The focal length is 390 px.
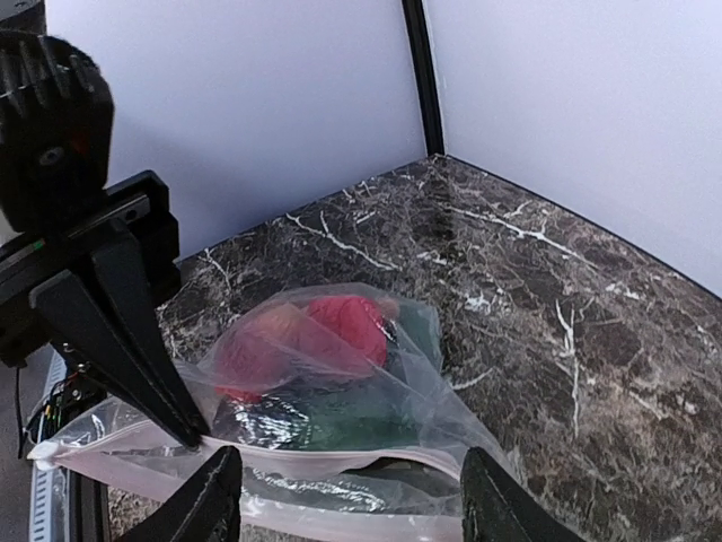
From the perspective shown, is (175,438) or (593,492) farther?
(593,492)

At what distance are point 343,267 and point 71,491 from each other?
0.452 m

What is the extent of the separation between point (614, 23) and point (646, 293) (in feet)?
1.092

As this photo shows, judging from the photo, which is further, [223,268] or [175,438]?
[223,268]

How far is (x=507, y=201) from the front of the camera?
1.895 feet

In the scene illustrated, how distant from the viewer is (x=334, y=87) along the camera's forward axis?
0.678 m

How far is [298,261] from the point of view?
567mm

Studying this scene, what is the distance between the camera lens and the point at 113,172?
57.1 centimetres

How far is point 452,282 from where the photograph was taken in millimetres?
459

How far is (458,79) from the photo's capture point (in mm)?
661

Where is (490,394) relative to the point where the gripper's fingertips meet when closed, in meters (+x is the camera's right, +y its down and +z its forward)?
(0.128, 0.060, 0.233)

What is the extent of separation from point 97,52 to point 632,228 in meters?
0.860

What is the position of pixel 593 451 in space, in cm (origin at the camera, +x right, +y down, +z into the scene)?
(20.2, 14.9, 25.3)

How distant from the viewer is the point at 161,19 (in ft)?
1.602

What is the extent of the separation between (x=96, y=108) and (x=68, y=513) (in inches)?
17.23

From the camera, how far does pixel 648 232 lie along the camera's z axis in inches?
16.56

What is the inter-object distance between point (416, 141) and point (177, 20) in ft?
1.793

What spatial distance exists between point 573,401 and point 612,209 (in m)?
0.324

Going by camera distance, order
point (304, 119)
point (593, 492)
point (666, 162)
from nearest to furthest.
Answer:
point (593, 492) → point (666, 162) → point (304, 119)

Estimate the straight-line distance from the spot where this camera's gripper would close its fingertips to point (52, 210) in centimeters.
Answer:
12.3

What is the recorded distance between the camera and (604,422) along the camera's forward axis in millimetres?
269

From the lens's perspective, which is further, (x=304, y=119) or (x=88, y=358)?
(x=304, y=119)

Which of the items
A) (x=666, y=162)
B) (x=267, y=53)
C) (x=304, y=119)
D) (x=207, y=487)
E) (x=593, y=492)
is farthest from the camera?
(x=304, y=119)

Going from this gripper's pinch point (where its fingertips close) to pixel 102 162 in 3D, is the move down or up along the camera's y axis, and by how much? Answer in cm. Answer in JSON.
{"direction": "up", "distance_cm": 8.3}

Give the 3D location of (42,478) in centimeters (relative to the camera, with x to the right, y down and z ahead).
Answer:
(-37.2, 24.9, 31.7)

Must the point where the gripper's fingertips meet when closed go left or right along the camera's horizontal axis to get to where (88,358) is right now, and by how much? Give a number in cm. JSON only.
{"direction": "left", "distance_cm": 9.0}

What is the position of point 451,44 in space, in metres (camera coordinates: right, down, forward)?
(0.191, -0.427, 0.626)
